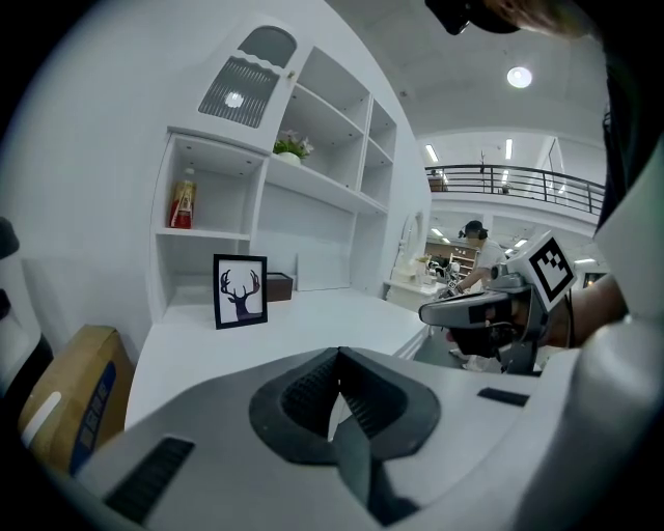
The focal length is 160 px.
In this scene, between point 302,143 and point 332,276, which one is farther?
point 332,276

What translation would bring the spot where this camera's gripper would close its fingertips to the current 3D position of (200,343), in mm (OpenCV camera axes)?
(-318, 125, 169)

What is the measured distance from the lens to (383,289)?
155.5 centimetres

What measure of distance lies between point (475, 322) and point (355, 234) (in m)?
0.957

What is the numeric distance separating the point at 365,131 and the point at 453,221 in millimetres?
4627

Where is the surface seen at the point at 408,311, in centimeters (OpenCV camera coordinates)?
(38.5, 22.8, 75.0)

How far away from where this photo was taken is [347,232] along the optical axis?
1.022 meters

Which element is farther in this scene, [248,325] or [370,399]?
[248,325]

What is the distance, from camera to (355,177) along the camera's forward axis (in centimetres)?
65.9

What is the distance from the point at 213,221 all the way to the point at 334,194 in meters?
0.537

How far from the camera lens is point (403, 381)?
0.198ft

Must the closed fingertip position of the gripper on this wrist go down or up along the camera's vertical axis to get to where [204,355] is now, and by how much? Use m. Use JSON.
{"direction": "down", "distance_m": 0.134}

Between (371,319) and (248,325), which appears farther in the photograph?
(371,319)

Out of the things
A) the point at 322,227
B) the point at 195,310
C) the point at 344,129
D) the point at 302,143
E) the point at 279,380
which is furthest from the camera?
the point at 322,227

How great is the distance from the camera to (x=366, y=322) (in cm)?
57.7

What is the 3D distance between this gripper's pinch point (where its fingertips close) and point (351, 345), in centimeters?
34.6

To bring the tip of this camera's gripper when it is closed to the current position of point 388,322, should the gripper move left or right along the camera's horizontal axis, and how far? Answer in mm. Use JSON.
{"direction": "right", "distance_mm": 217}

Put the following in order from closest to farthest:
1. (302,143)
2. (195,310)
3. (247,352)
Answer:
1. (247,352)
2. (195,310)
3. (302,143)

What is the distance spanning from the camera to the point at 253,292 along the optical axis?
0.430 m

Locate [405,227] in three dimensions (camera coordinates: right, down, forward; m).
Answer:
(0.756, -0.426, 1.548)

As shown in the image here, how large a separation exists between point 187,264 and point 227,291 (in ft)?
0.995

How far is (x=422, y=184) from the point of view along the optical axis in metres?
1.719

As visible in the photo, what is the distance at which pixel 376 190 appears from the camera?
90.3cm

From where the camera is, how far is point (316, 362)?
85 mm

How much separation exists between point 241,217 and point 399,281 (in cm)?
147.4

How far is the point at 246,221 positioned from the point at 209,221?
189 millimetres

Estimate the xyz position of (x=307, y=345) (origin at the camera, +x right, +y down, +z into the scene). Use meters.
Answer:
(-0.066, 0.199, 0.372)
